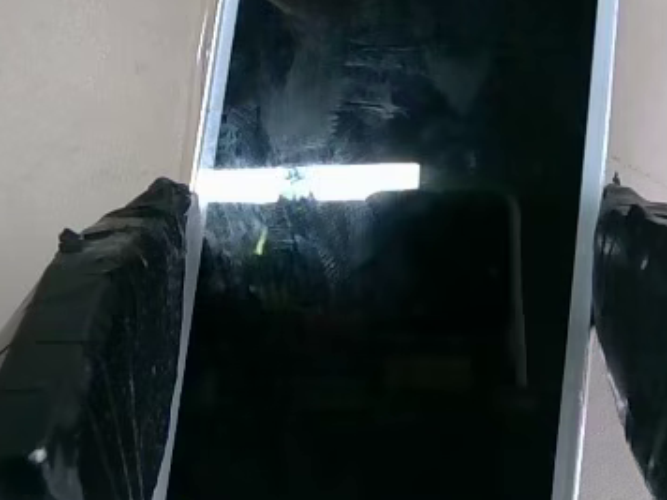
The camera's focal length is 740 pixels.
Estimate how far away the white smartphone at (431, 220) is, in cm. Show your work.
Actual span: about 5.1 cm
Endpoints: (201, 200), (591, 234)
Span in pixels = sqrt((591 - 201)^2 + (234 - 200)^2) = 391 px
Distance from the camera = focal length * actual span / span in pixels = 740 * 5.1 / 391 = 9.7 cm
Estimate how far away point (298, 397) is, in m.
0.095
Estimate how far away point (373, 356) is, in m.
0.095
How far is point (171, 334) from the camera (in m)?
0.093
